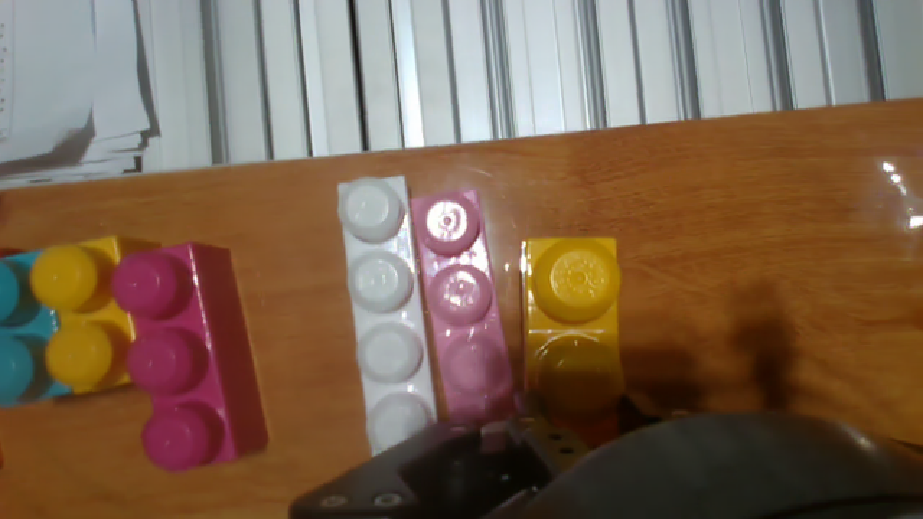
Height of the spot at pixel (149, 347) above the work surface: 5.8 cm
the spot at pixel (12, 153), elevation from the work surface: 1.8 cm
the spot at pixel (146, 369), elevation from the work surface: 5.8 cm
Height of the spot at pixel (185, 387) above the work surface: 4.7 cm
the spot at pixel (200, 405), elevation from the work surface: 4.3 cm
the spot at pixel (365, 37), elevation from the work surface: 0.0 cm
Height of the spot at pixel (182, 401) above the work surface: 4.2 cm
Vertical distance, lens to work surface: 31.0 cm
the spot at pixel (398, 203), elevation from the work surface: 3.2 cm
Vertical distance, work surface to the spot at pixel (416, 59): 0.0 cm
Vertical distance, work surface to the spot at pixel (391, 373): 3.5 cm
